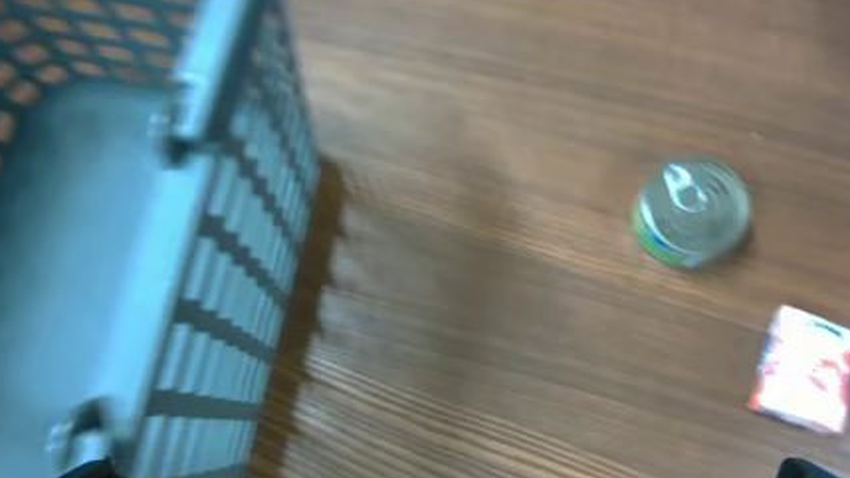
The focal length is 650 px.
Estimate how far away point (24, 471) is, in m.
0.424
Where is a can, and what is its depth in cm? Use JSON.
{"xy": [692, 215], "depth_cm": 45.3}
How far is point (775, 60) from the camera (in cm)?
52.2
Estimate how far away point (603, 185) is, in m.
0.496
